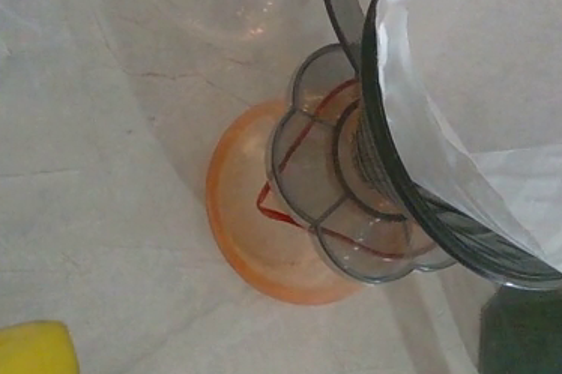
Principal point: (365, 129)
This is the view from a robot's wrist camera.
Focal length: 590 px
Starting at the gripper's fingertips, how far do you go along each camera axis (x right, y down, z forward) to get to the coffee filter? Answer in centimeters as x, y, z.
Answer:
(5.4, -4.1, 10.9)
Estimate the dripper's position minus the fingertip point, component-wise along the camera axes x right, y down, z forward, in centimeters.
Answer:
(0.3, -3.0, 5.0)
